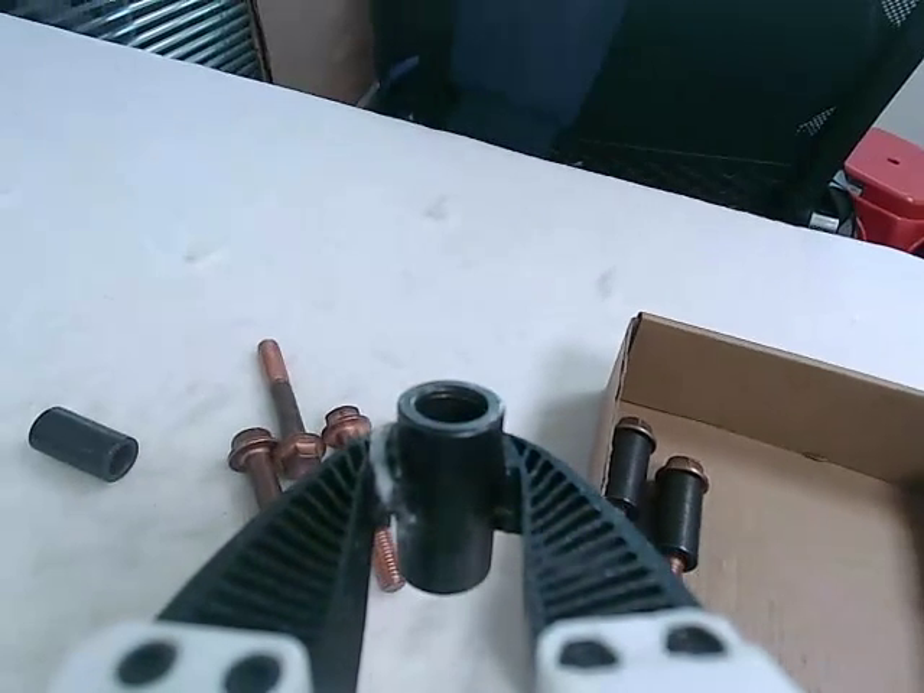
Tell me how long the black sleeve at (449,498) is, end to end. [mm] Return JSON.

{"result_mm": 40}

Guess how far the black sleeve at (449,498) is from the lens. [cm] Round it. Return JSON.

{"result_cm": 11}

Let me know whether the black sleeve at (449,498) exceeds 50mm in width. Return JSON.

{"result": false}

